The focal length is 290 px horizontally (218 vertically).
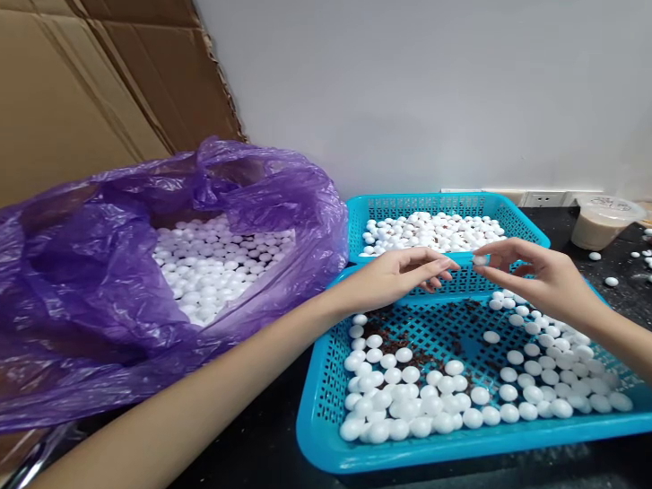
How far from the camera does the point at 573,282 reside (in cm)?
19.8

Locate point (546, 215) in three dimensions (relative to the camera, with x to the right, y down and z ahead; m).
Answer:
(0.435, -0.072, 0.475)

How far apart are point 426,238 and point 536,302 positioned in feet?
0.69

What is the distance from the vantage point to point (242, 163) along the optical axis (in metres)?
0.49

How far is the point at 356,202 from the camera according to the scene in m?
0.49

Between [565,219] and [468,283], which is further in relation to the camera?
[565,219]

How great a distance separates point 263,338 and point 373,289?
3.49 inches

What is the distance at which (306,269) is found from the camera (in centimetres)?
29.0

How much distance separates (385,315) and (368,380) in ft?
0.30

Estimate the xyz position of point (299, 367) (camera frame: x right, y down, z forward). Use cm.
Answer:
(-1.6, 13.1, 27.3)

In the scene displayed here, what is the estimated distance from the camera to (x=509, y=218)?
407mm

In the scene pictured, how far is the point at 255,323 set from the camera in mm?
297

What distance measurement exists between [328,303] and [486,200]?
0.38 metres

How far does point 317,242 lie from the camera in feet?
0.93

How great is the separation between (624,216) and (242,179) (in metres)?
0.57

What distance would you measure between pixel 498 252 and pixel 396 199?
10.60 inches

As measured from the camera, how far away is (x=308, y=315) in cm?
25.0

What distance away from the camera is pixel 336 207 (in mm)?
310

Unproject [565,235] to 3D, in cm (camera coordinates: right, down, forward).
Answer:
(40.9, -1.3, 40.6)
